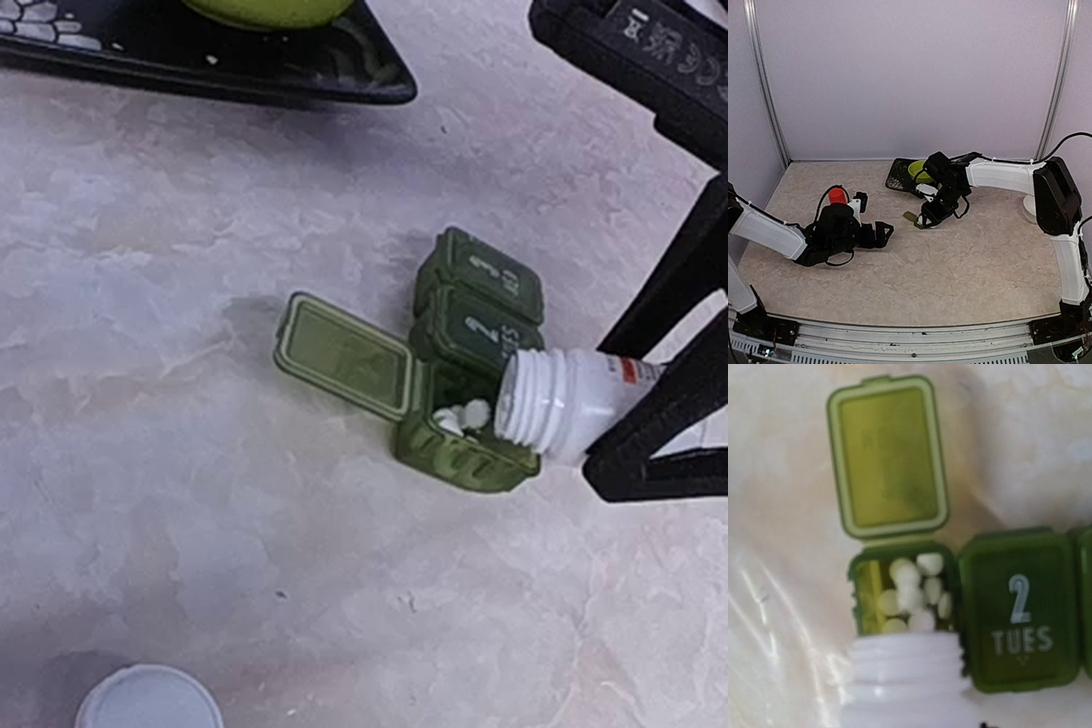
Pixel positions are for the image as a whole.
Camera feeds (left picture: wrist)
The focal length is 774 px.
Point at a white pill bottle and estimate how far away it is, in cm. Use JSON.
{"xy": [563, 398], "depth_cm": 19.2}
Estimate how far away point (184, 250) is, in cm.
23.2
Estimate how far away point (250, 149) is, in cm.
27.2
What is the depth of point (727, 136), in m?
0.131
